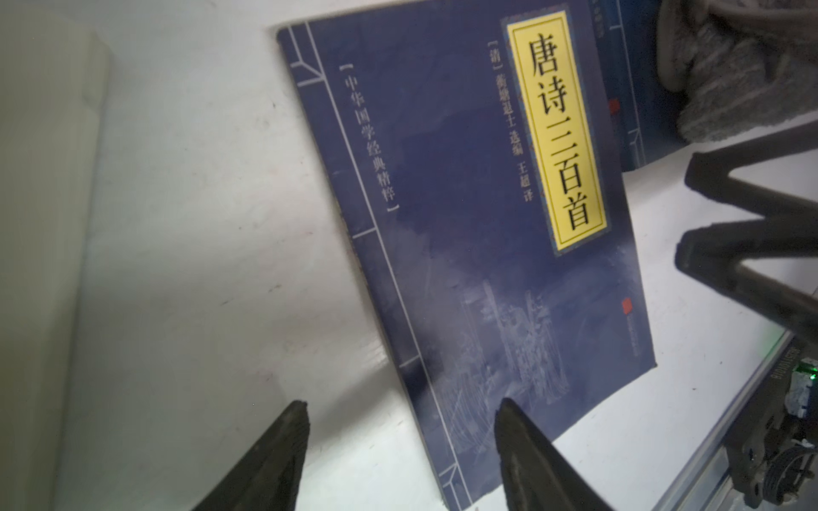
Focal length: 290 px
Lining up with the book — what's the left/right and up/down move for the gripper?
Answer: 3.2 cm right, 3.3 cm up
How far forward of the tool tip is the book, along the tool axis?
Answer: roughly 5.2 cm
